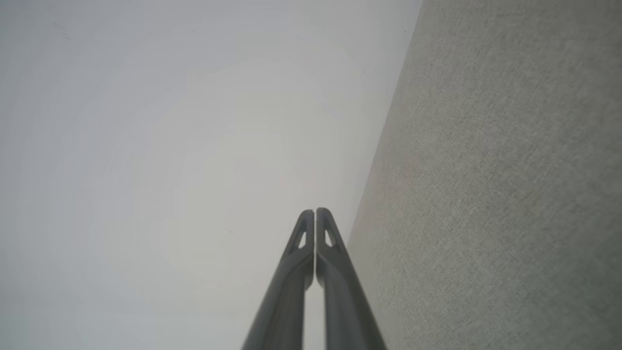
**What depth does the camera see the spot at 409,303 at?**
24.4 centimetres

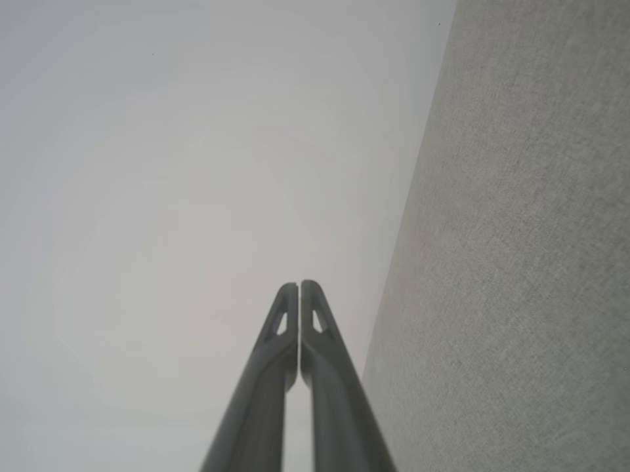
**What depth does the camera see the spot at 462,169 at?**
26.6 centimetres

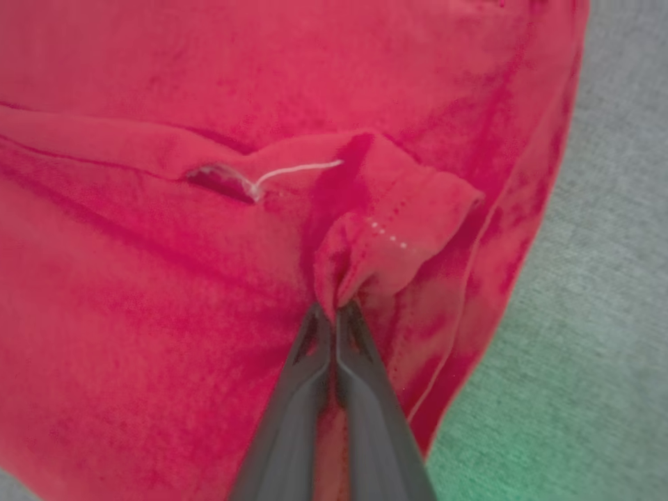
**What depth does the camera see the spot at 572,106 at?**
9.7 centimetres

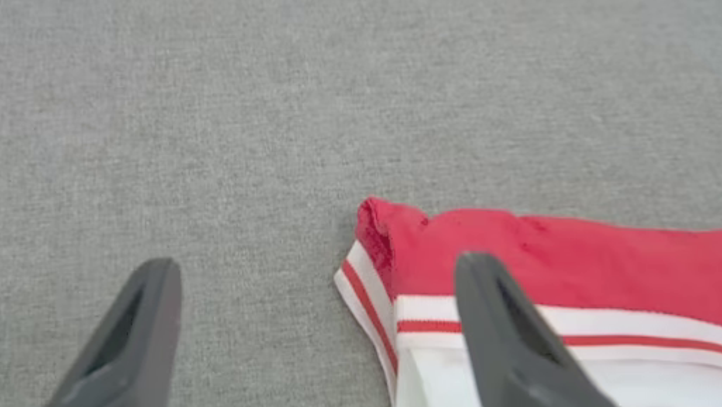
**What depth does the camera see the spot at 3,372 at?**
22.2 centimetres

